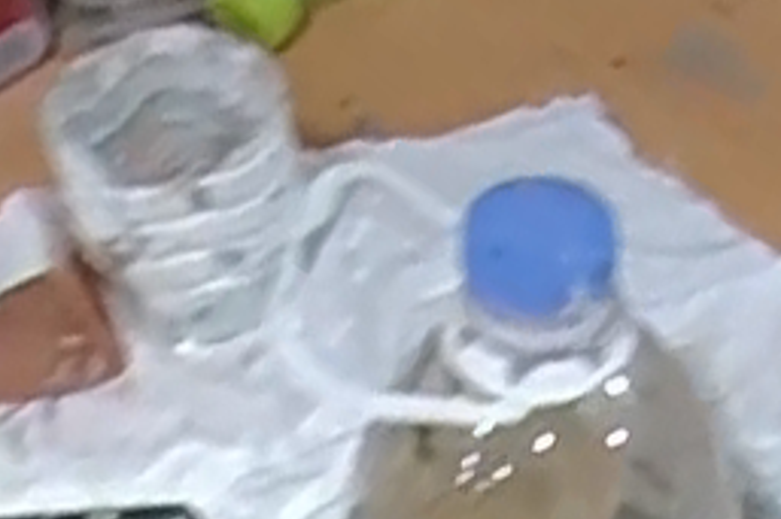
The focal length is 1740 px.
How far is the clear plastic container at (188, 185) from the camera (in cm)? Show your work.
Edges: (172, 24), (172, 346)
True span: about 10.1 cm
Span in the image = 346 - 24 = 322 px
Distance = focal length * true span / span in the image = 1740 * 10.1 / 322 = 54.6 cm
